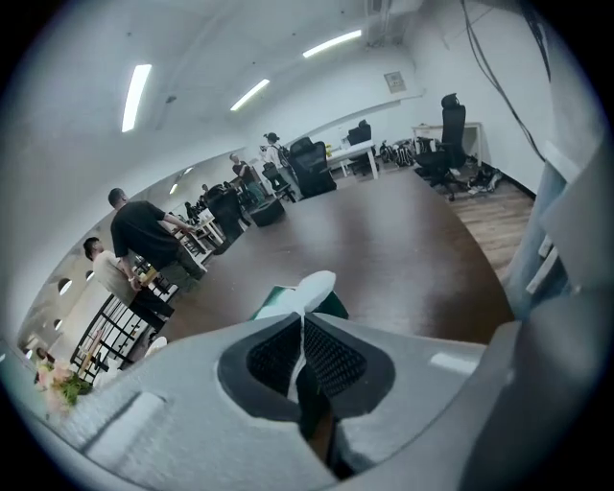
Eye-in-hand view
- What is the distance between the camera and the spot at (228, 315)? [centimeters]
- About 26 cm from the camera.
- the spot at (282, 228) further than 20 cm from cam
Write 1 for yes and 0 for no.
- 1
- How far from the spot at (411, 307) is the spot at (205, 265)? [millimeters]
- Roughly 3412 mm.
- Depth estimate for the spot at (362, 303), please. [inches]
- Roughly 7 in from the viewpoint.
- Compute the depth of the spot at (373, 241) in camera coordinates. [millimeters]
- I'd say 254 mm.
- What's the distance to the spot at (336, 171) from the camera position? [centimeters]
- It's 403 cm away.
